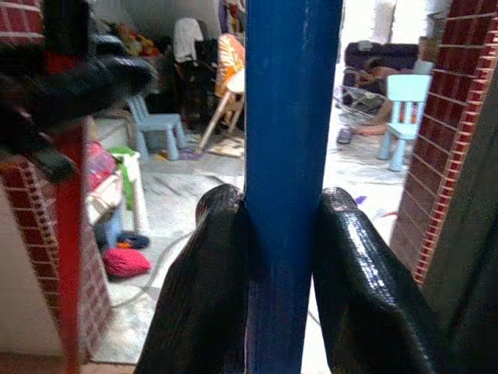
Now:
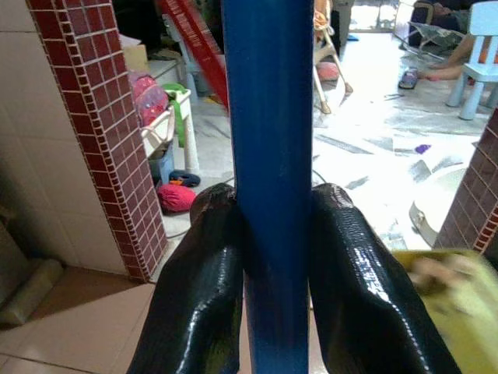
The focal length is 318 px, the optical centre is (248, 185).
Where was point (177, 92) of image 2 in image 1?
[125, 155]
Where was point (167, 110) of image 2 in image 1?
[114, 174]
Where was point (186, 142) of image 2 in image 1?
[134, 204]
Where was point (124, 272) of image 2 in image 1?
[63, 353]
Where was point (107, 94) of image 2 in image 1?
hidden
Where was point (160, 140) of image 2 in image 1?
[106, 205]
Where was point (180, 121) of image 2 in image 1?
[128, 185]
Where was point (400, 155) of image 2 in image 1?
hidden
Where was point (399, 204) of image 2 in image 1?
hidden
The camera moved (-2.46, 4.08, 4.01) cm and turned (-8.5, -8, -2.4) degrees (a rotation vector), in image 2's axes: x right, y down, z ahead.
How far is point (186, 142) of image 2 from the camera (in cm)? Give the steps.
Same point in image 1: (134, 204)
Lens distortion: small
Without the rotation = (134, 204) rotated by (8.5, 8, 2.4) degrees = (182, 153)
Disparity in y = 153 − 142 = 11 px
Pixels from centre = 153 − 185 = -32 px
Depth = (focal length × move down − pixels from centre × move ahead) / disparity = (318 × 4.08 − (-32) × 4.01) / 11 = (1297.44 − (-128.32)) / 11 = 1425.76 / 11 = 129.6 cm
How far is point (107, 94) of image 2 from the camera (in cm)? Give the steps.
Same point in image 1: hidden, so can't triangulate
Estimated depth ≈ 76.2 cm
